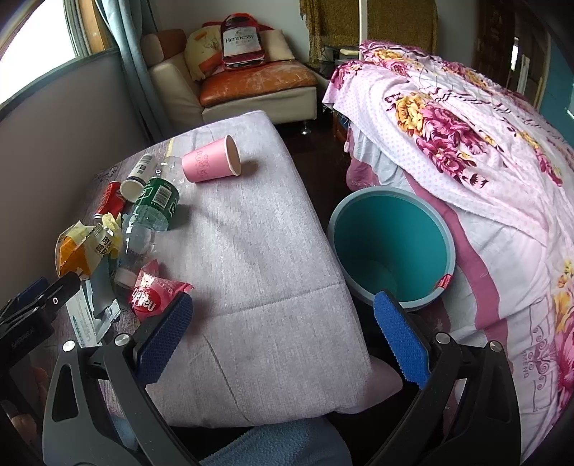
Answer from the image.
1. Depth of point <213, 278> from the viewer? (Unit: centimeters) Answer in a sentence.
The distance from the camera to point <213, 278> is 26.0 centimeters.
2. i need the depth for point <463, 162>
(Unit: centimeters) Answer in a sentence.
Point <463, 162> appears at a camera distance of 26.4 centimeters.
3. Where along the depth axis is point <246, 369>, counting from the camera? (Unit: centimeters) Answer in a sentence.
From where the picture was taken, point <246, 369> is about 19.4 centimeters away.
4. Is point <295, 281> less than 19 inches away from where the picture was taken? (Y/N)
Y
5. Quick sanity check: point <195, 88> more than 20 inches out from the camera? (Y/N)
Y
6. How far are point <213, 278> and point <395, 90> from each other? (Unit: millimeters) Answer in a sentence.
The 3D distance between point <213, 278> and point <395, 90> comes to 583 millimeters.
